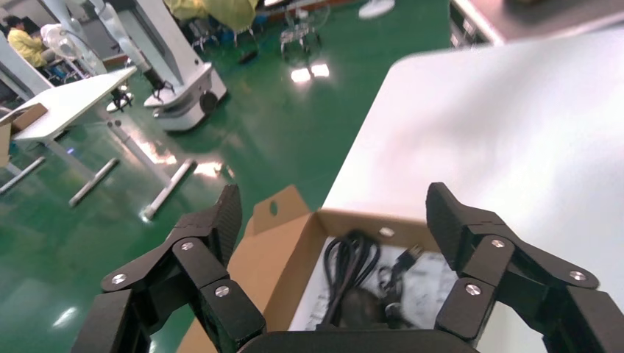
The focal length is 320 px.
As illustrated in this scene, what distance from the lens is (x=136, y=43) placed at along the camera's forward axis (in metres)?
2.391

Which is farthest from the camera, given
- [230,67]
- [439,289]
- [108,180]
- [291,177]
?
[230,67]

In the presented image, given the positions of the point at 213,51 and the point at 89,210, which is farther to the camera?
the point at 213,51

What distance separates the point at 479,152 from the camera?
448 millimetres

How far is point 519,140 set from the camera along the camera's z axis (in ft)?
1.447

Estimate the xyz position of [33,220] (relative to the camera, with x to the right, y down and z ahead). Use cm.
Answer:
(-217.5, 31.7, 247.0)

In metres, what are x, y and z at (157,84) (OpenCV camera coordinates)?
(-1.131, -0.694, 2.313)

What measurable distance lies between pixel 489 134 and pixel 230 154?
6.521ft

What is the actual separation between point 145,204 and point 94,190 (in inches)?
25.56

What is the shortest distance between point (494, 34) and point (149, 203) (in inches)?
84.71

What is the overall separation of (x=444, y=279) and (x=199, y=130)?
2.576m

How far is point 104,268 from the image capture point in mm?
1868

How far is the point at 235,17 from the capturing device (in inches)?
132.32

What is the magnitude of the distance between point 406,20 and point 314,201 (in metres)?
2.147

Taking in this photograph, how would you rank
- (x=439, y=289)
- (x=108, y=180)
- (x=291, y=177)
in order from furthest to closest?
(x=108, y=180)
(x=291, y=177)
(x=439, y=289)

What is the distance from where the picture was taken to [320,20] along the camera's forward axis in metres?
3.466

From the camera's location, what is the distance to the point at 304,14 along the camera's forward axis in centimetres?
369.6

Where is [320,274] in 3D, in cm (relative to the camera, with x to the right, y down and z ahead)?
(1.0, 11.9, 40.4)

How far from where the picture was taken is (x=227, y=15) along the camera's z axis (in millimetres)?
3354

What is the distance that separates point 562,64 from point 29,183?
3.998 meters

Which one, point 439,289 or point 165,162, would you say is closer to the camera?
point 439,289

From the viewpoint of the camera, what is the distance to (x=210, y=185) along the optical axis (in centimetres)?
210.2
